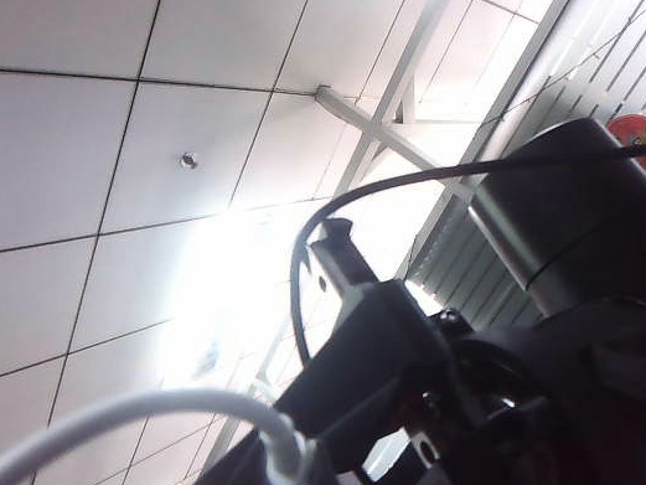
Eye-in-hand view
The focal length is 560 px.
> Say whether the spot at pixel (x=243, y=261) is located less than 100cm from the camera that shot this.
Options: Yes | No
No
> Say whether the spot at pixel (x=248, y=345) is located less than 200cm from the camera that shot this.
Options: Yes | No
No
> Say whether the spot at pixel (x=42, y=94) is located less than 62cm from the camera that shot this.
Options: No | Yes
No
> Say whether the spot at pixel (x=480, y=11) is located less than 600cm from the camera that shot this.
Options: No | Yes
Yes
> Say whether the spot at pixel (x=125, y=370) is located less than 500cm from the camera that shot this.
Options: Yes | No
Yes
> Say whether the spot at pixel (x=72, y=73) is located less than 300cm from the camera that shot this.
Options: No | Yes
Yes
